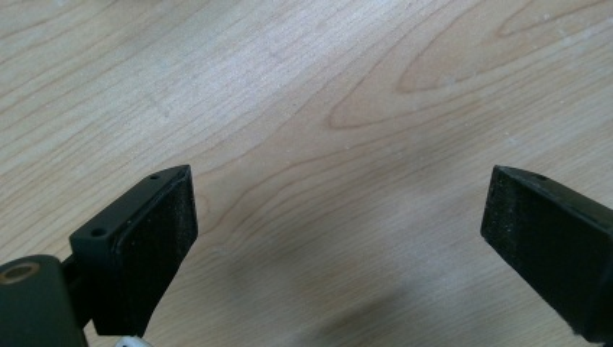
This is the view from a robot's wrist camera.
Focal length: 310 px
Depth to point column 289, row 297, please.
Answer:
Approximately 13.0 centimeters.
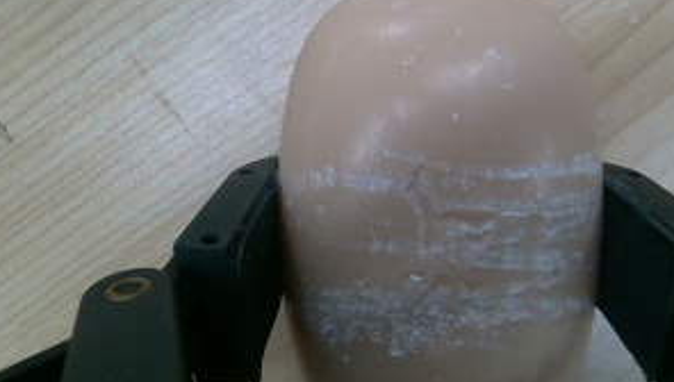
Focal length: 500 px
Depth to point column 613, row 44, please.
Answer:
Approximately 9.7 centimeters.
